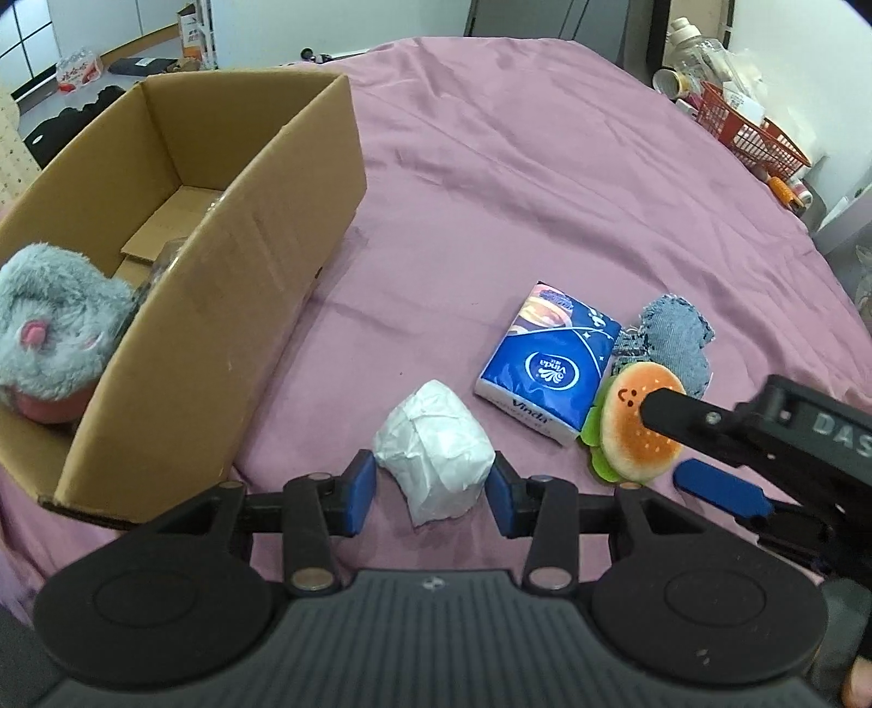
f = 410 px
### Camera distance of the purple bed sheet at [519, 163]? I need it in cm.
About 26cm.

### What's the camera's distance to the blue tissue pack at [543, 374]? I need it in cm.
About 17cm.

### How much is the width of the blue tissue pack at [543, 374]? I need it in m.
About 0.05m.

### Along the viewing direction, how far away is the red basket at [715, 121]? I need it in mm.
About 392mm.

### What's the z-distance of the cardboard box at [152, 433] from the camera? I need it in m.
About 0.09m.

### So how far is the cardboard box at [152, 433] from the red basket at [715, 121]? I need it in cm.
About 67cm.

